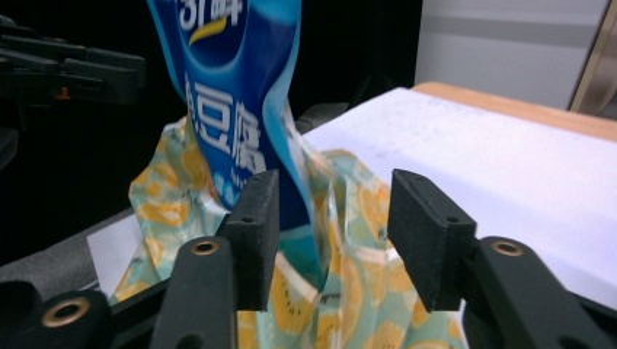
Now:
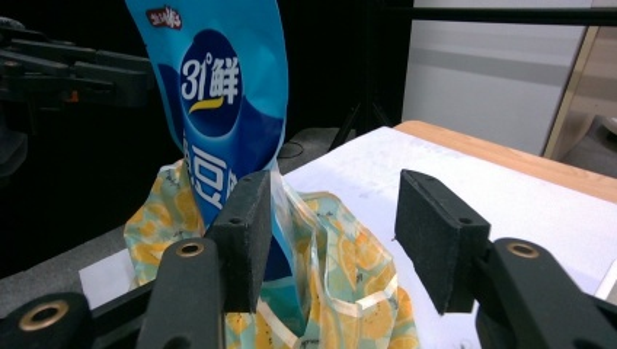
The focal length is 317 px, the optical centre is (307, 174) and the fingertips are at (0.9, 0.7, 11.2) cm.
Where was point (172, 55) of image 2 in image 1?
out of view
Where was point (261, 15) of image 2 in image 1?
out of view
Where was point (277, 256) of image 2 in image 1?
[293, 202]
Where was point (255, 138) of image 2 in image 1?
[264, 53]
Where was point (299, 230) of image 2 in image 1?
[314, 182]
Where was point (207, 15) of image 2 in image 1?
out of view
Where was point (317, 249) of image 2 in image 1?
[336, 200]
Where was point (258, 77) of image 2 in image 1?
out of view
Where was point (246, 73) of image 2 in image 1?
out of view
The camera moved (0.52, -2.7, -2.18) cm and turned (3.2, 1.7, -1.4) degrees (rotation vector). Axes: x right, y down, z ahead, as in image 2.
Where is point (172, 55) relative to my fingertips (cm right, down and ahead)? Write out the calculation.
Match in image 1: out of view, so can't triangulate
Depth by eye ≈ 21.1 cm
Right of the camera = (x − centre x) × depth ÷ focal length = (172 − 307) × 21.1 ÷ 317 = -9.0 cm
Down from the camera = (y − centre y) × depth ÷ focal length = (55 − 174) × 21.1 ÷ 317 = -7.9 cm
Offset = (right, down, depth) − fingertips = (-9.0, -7.9, 21.1) − (0.9, 0.7, 11.2) = (-9.9, -8.6, 9.9) cm
Between the fingers? no
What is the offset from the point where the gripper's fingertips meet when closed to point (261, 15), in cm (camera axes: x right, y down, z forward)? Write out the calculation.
Match in image 1: out of view, so can't triangulate
Depth by eye ≈ 15.0 cm
Right of the camera = (x − centre x) × depth ÷ focal length = (261 − 307) × 15.0 ÷ 317 = -2.2 cm
Down from the camera = (y − centre y) × depth ÷ focal length = (15 − 174) × 15.0 ÷ 317 = -7.5 cm
Offset = (right, down, depth) − fingertips = (-2.2, -7.5, 15.0) − (0.9, 0.7, 11.2) = (-3.1, -8.2, 3.8) cm
Between the fingers? no
